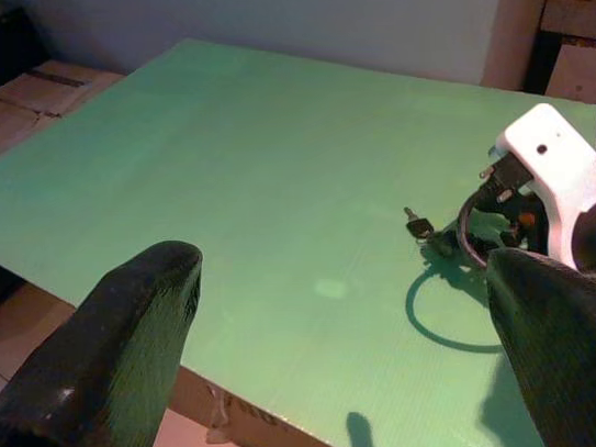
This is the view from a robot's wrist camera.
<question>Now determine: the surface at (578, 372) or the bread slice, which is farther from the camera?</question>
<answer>No bread slice in view, so I can't say.</answer>
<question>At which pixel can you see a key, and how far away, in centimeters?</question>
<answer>(417, 223), 39 cm</answer>
